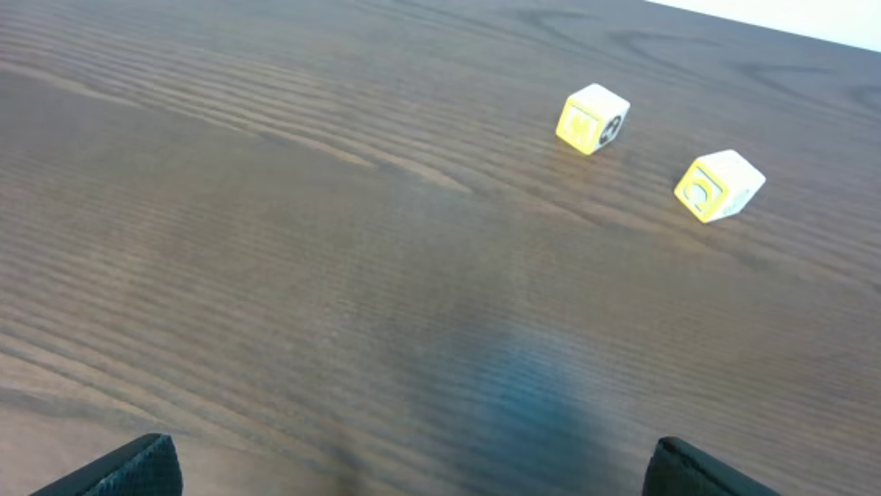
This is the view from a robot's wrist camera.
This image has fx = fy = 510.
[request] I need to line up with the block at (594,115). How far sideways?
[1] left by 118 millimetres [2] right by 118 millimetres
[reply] [2]
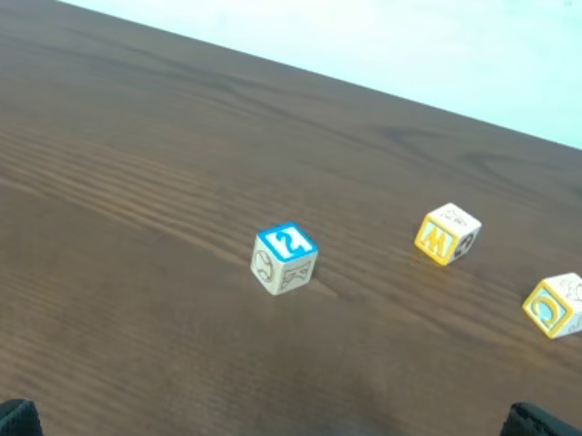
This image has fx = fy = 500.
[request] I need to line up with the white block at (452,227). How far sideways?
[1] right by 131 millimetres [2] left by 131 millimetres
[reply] [1]
